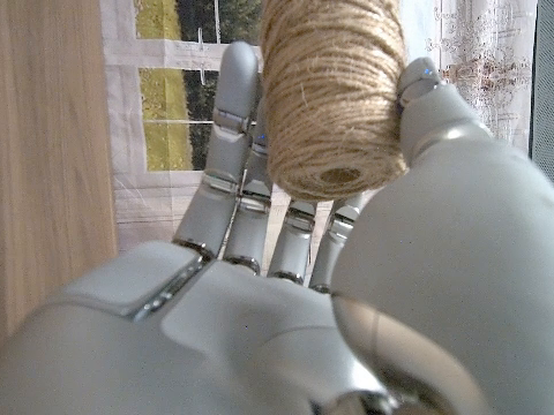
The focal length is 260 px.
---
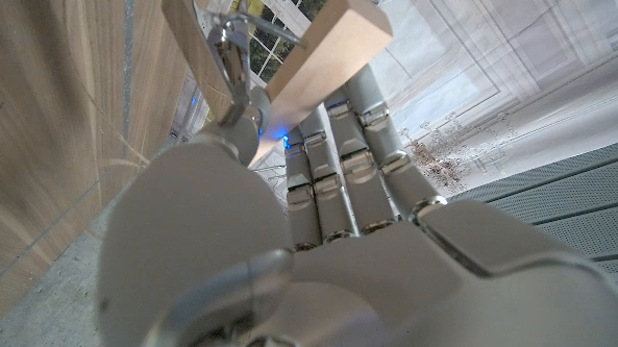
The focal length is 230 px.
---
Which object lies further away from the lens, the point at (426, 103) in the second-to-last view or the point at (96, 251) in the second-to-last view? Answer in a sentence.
Measured from the camera, the farther of the point at (426, 103) in the second-to-last view and the point at (96, 251) in the second-to-last view is the point at (96, 251) in the second-to-last view.

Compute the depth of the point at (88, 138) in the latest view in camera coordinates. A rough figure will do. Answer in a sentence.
The distance from the camera to the point at (88, 138) in the latest view is 0.42 metres.

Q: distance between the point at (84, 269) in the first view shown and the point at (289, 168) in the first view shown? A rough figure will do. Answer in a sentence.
The 3D distance between the point at (84, 269) in the first view shown and the point at (289, 168) in the first view shown comes to 0.38 metres.

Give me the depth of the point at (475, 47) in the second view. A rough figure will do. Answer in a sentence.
The photo places the point at (475, 47) in the second view at a depth of 0.48 metres.

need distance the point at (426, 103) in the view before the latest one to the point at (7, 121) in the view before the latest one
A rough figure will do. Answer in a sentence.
The point at (7, 121) in the view before the latest one lies at a distance from the point at (426, 103) in the view before the latest one of about 0.35 metres.

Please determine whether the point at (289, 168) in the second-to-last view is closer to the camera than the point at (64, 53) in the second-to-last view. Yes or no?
yes

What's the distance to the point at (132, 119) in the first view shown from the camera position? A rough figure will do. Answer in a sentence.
From the look of it, the point at (132, 119) in the first view shown is 0.45 metres from the camera.

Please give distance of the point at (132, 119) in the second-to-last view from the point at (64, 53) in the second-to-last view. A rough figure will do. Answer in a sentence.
In the real scene, the point at (132, 119) in the second-to-last view and the point at (64, 53) in the second-to-last view are separated by 0.11 metres, point to point.

